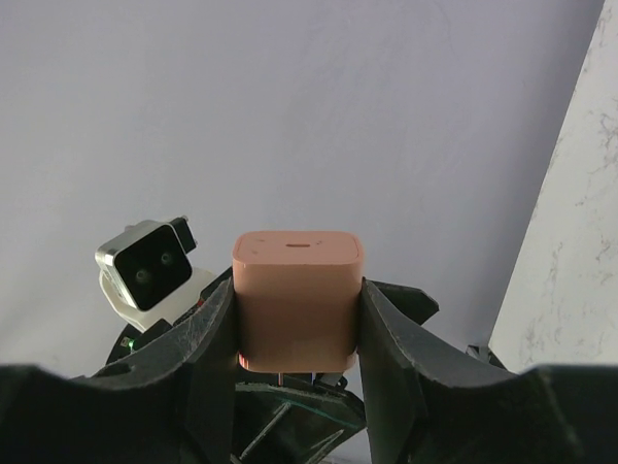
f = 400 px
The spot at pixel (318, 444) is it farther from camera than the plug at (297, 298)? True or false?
True.

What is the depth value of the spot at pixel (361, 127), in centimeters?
63.6 cm.

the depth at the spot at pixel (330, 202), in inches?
26.2 in.

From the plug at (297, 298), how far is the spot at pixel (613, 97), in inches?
21.4 in.

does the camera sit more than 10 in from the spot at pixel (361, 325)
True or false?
False.

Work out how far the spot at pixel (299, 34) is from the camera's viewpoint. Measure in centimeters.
60.8 cm.

